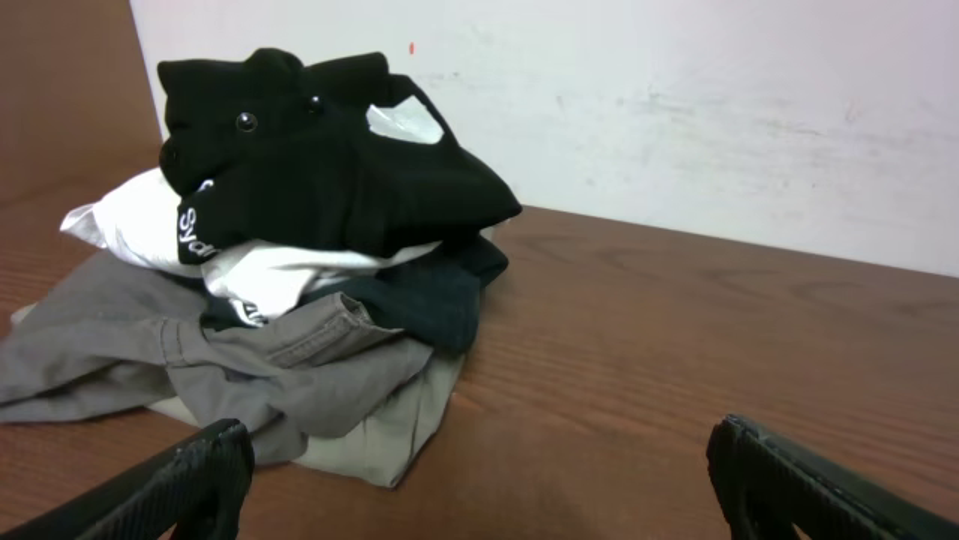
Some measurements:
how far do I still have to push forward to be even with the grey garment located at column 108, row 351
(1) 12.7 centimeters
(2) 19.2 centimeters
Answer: 1
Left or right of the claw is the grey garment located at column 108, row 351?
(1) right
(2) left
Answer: 2
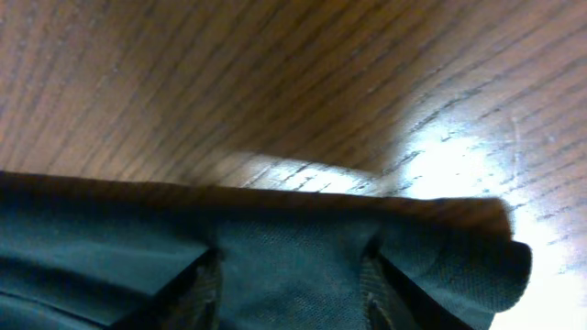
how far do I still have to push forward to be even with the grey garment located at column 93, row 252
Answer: 1.2 centimeters
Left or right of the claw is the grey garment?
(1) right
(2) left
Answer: 2
